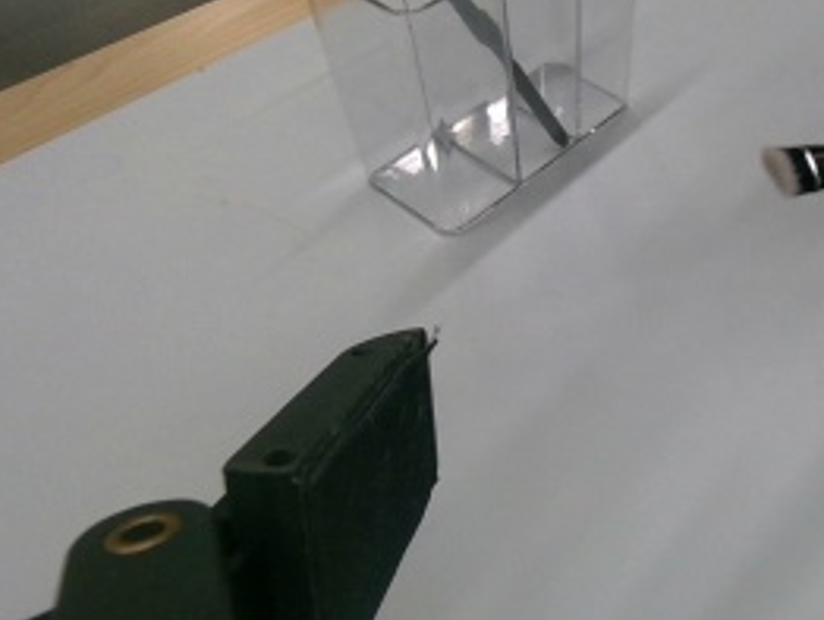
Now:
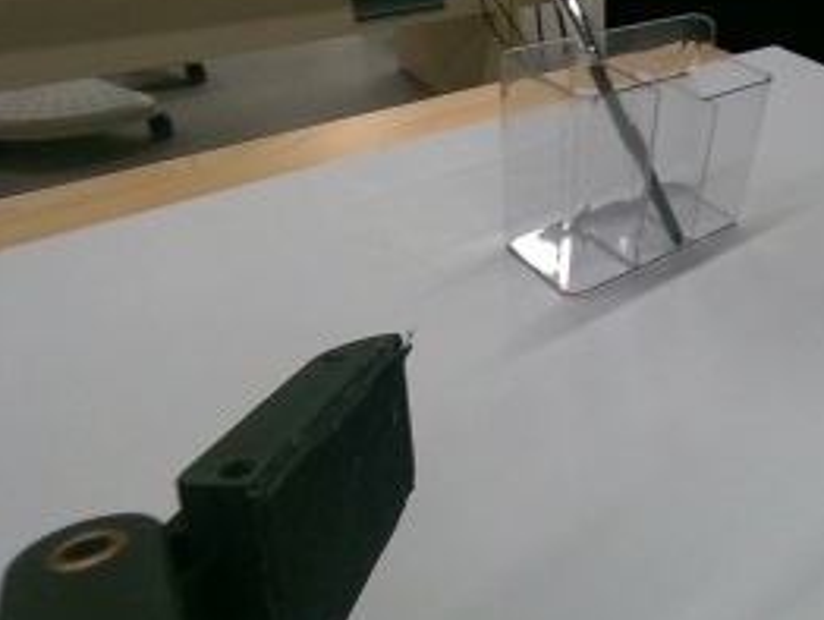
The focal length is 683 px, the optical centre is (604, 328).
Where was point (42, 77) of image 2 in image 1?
out of view
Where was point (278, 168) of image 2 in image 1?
[78, 111]
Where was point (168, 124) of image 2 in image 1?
out of view
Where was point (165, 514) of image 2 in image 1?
[28, 598]
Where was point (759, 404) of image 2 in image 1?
[673, 329]
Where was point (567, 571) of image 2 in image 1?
[491, 567]
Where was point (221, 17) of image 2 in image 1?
out of view
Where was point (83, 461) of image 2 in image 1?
out of view
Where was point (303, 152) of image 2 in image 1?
[106, 84]
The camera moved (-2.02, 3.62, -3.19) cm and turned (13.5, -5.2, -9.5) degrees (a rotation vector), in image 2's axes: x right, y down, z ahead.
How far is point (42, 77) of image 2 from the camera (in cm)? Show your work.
Match in image 1: out of view, so can't triangulate
Depth by eye: about 112.9 cm
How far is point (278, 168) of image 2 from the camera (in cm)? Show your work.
Match in image 1: (78, 111)
Lens distortion: small
Without the rotation = (78, 111) rotated by (-13.5, 5.2, 9.5) degrees = (220, 217)
Shift in x = 220 - 278 = -58 px
Pixels from centre = 220 - 604 = -384 px
Depth = (focal length * move right - pixels from centre * move ahead) / shift = (683 * (-2.02) - (-384) * (-3.19)) / (-58) = (-1379.66 - 1224.96) / (-58) = -2604.62 / (-58) = 44.9 cm
